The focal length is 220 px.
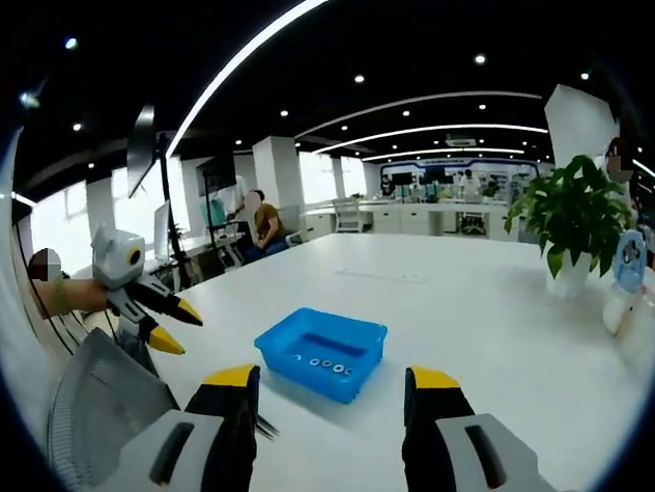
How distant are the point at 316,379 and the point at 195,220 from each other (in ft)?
15.215

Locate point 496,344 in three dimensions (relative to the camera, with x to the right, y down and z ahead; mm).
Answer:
(280, 155, 252)

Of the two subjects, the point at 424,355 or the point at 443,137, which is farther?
the point at 443,137

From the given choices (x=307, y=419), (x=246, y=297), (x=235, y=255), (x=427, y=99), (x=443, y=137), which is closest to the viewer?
(x=307, y=419)

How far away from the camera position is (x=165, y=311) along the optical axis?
9.09 inches

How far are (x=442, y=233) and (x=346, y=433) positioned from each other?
3.512m

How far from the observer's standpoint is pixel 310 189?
5361 mm

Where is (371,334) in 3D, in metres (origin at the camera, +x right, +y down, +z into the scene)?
(0.066, 0.131, 0.302)

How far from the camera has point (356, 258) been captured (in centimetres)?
82.1

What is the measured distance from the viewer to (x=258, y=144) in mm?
4077

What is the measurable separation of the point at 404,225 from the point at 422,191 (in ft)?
9.529

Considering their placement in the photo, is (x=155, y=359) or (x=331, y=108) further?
(x=331, y=108)

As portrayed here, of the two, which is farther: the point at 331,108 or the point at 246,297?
the point at 331,108

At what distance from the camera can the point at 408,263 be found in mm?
695

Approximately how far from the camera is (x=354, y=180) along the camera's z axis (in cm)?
552.9

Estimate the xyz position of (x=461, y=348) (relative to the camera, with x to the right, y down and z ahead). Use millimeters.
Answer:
(215, 159, 273)

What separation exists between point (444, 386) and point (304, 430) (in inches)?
8.09

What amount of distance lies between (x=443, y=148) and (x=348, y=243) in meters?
5.448

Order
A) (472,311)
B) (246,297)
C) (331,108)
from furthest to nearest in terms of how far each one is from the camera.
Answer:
(331,108)
(246,297)
(472,311)

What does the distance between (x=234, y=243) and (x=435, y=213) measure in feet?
8.592

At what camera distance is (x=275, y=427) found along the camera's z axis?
0.189 meters

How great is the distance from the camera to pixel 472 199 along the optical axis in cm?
367.6

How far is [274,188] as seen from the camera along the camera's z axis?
4.082 m
